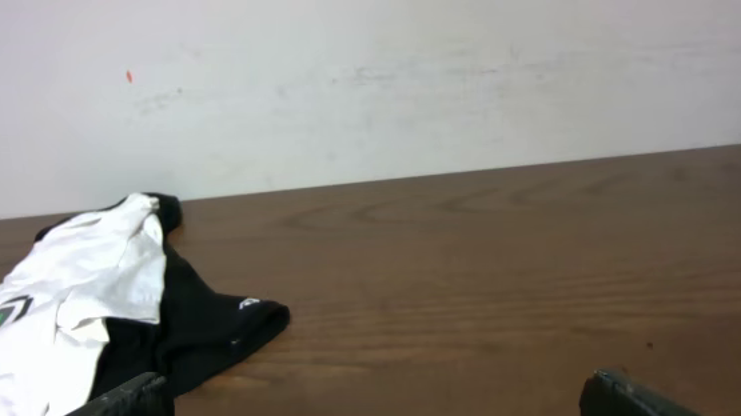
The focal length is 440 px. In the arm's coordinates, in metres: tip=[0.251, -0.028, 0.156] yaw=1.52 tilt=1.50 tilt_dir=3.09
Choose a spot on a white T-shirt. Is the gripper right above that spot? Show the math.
White T-shirt: at (88, 275)
Going straight down, the gripper lands: below the picture
Offset right in the picture ≈ -0.260 m
Offset up in the picture ≈ 0.249 m
Picture right, in the arm's axes = (cos(yaw), sin(yaw)) = (cos(1.52), sin(1.52)) = (0.051, 0.999)
Picture up, in the arm's axes = (-sin(yaw), cos(yaw)) = (-0.999, 0.051)
Move = offset right × picture right + offset up × picture up = -0.260 × (0.051, 0.999) + 0.249 × (-0.999, 0.051) = (-0.262, -0.247) m
Goal = tip + move = (0.251, -0.028) + (-0.262, -0.247) = (-0.011, -0.275) m
Distance to move = √((-0.262)² + (-0.247)²) = 0.360 m
Lined up (within 0.02 m)? 0.360 ≥ 0.02, so no
